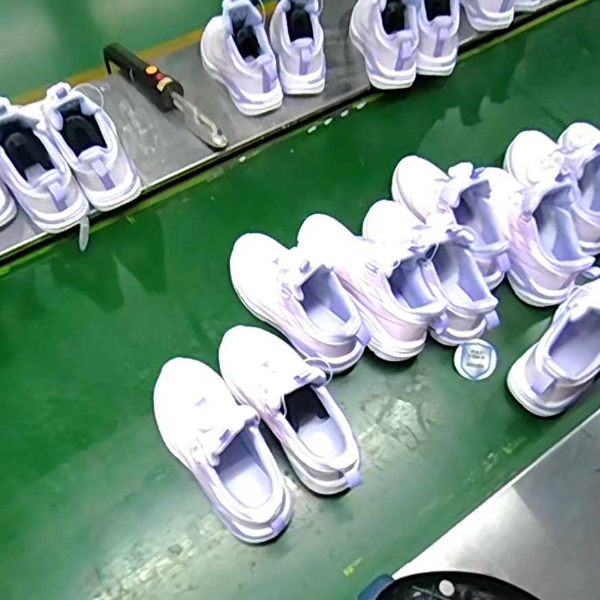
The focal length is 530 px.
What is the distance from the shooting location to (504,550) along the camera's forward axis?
0.537 metres

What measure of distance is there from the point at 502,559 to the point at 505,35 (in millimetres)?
908

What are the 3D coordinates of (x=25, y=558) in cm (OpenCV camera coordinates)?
(-28.3, 26.6, 54.9)

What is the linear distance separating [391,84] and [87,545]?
2.538 ft

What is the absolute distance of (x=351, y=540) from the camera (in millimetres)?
565

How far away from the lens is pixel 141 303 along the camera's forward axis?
0.696 m

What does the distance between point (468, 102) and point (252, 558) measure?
788 millimetres

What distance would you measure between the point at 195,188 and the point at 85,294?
8.68 inches

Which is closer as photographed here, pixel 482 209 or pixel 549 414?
pixel 549 414

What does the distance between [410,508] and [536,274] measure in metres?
0.332

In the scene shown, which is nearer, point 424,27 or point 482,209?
point 482,209

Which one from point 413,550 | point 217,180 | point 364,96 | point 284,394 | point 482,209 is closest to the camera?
point 284,394

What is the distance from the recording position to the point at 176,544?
1.824ft

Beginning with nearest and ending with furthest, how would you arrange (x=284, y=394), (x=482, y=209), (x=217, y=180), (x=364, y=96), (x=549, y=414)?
(x=284, y=394) < (x=549, y=414) < (x=482, y=209) < (x=217, y=180) < (x=364, y=96)

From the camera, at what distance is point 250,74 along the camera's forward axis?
76.8 centimetres

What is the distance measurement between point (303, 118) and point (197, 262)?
312 mm

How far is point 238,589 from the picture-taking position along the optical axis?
1.773ft

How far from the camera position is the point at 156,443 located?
1.963 ft

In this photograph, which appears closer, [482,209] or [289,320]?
[289,320]

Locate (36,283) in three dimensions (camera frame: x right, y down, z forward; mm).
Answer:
(-349, -21, 707)

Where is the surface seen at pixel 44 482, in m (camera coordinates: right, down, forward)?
(-0.281, 0.201, 0.585)

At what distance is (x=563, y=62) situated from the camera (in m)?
0.987

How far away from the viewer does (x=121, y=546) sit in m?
0.553
